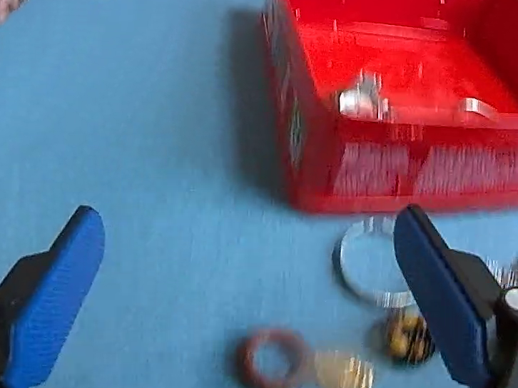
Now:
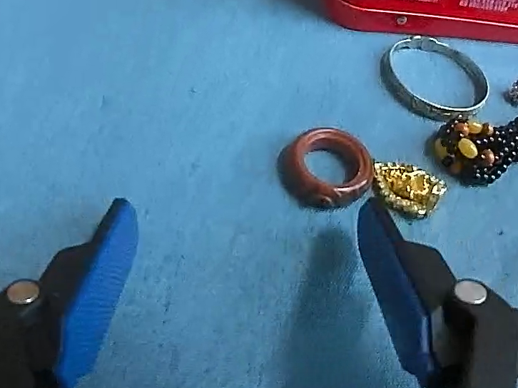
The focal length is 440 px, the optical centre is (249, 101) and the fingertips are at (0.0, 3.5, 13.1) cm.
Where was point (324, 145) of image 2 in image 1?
[271, 343]
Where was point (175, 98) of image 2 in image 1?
[144, 289]
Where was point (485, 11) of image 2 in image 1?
[439, 192]
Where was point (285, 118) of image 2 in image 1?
[240, 313]
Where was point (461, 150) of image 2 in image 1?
[395, 341]
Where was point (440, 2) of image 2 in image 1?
[394, 190]
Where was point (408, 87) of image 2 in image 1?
[356, 279]
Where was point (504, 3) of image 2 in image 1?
[457, 182]
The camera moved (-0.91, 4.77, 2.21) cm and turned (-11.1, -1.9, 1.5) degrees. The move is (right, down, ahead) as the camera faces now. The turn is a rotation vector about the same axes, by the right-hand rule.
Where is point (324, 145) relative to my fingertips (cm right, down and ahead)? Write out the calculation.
In image 1: (271, 343)
Lens distortion: too large to triangulate
Depth ≈ 14.8 cm
Right of the camera = (x - centre x) * depth / focal length = (324 - 249) * 14.8 / 440 = 2.5 cm
Down from the camera = (y - centre y) * depth / focal length = (145 - 101) * 14.8 / 440 = 1.5 cm
Offset = (right, down, depth) - fingertips = (2.5, 1.5, 14.8) - (0.0, 3.5, 13.1) = (2.5, -2.0, 1.7) cm
Would closing now pinch that exact spot? no
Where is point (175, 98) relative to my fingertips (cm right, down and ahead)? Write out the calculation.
In image 1: (144, 289)
Lens distortion: too large to triangulate
Depth ≈ 16.2 cm
Right of the camera = (x - centre x) * depth / focal length = (175 - 249) * 16.2 / 440 = -2.7 cm
Down from the camera = (y - centre y) * depth / focal length = (98 - 101) * 16.2 / 440 = -0.1 cm
Offset = (right, down, depth) - fingertips = (-2.7, -0.1, 16.2) - (0.0, 3.5, 13.1) = (-2.7, -3.6, 3.1) cm
Would closing now pinch that exact spot? no
